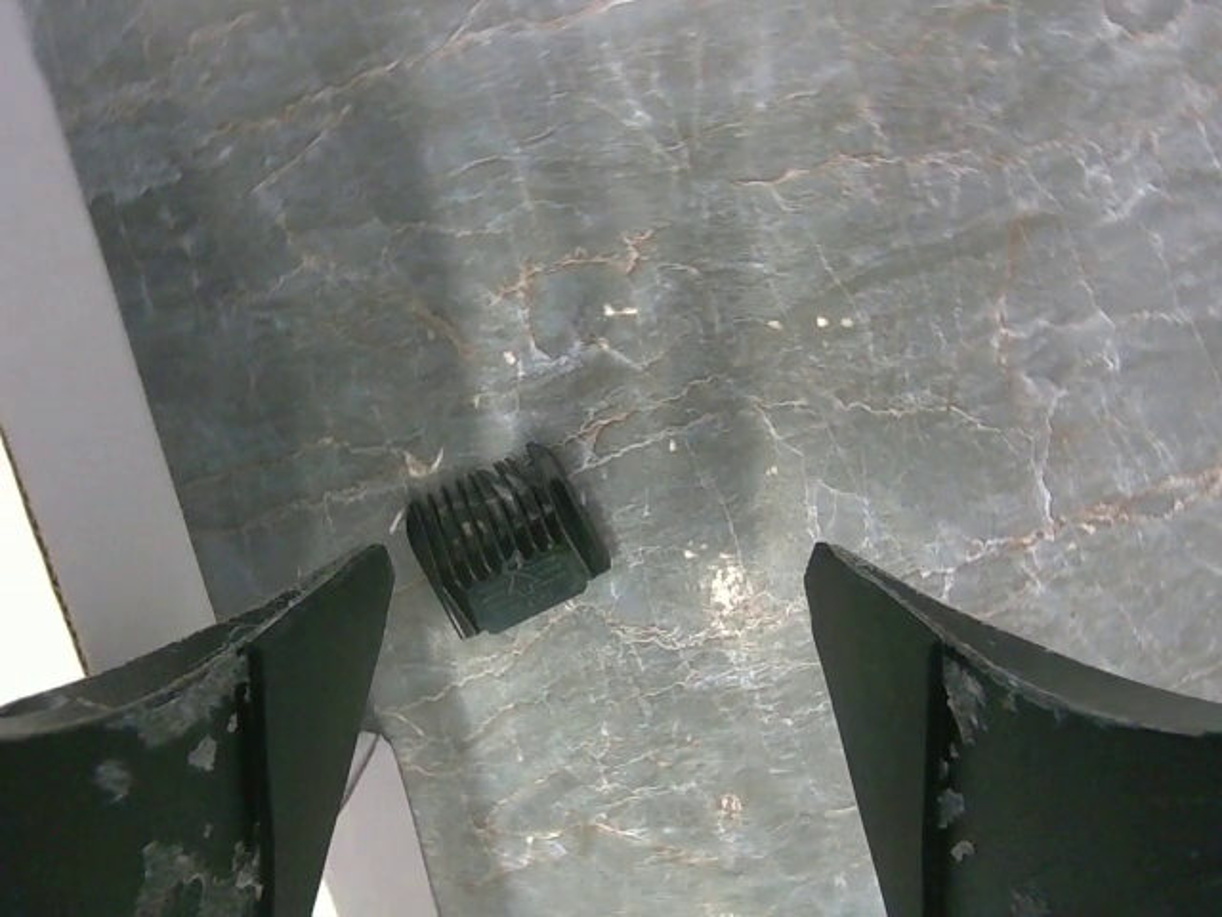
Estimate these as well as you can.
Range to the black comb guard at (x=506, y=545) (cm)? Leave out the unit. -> 21.1
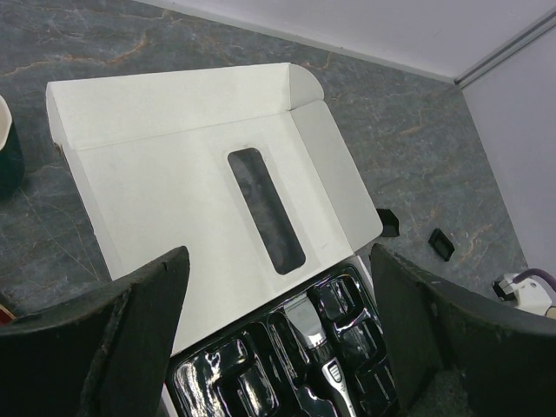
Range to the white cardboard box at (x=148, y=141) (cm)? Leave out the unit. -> 34.7
